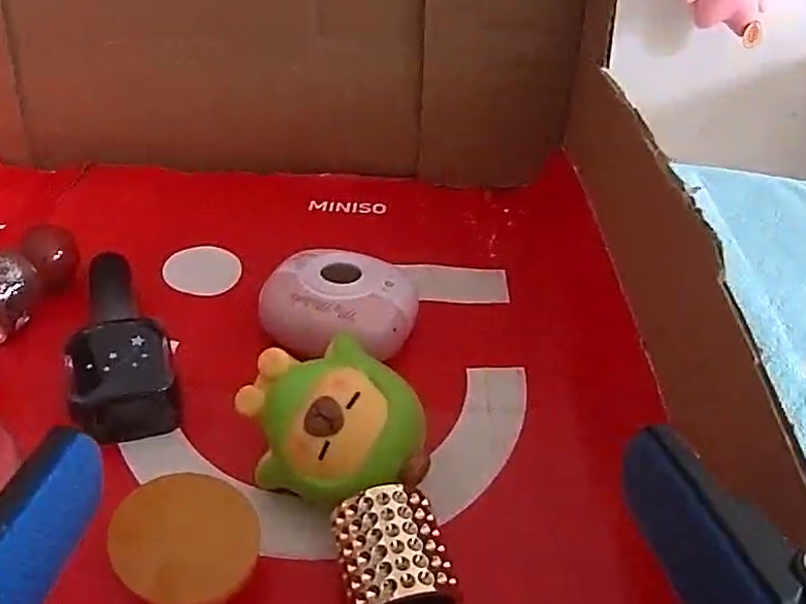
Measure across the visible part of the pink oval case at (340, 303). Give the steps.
Physical span ≈ 5.3 cm
Edges: (257, 301), (418, 306)
Span in pixels = sqrt((418 - 257)^2 + (306 - 301)^2) = 161 px
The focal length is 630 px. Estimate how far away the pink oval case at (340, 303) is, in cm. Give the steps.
Depth = focal length * physical span / span in pixels = 630 * 5.3 / 161 = 20.7 cm
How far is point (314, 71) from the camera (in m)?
0.28
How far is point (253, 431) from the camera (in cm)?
18.2
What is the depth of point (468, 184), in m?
0.30
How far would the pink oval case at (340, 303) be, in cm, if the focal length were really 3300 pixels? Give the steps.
Depth = focal length * physical span / span in pixels = 3300 * 5.3 / 161 = 108.6 cm
